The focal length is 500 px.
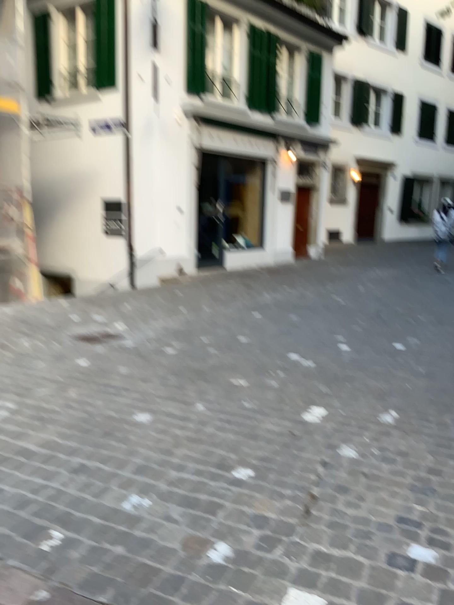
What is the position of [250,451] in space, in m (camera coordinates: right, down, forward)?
(0.12, 0.78, 2.53)

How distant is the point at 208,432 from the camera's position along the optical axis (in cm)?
275

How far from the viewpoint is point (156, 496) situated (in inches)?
83.7

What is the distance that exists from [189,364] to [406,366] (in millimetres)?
1762

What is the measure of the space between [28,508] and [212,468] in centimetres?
81

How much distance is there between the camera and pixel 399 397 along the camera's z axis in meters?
3.36

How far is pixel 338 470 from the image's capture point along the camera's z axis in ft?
7.71

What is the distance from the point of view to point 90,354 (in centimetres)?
433

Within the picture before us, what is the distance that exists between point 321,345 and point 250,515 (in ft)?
9.45

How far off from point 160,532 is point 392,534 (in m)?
0.86

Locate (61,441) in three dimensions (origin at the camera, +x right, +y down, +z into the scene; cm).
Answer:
(-85, 76, 262)

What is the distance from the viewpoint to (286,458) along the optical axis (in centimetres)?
246

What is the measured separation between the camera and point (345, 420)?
2.93 meters

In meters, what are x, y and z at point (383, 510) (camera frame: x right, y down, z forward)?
(0.63, 0.86, 2.03)

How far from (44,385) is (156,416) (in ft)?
3.26

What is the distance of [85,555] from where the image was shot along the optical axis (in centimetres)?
177

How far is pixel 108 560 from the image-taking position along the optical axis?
174 centimetres
